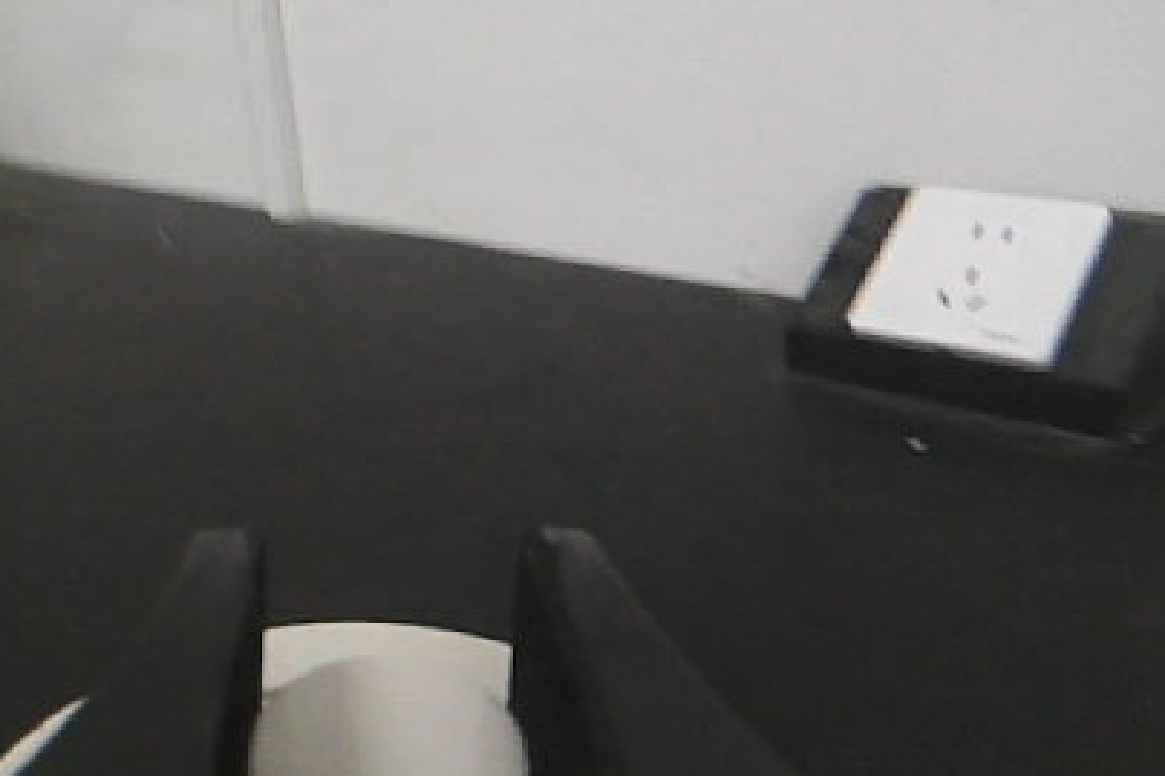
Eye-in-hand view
### How broad is the white wall socket at 981,272?
8.6cm

### Tell me the distance from the viewpoint to the white wall socket at 981,272.
62.3cm

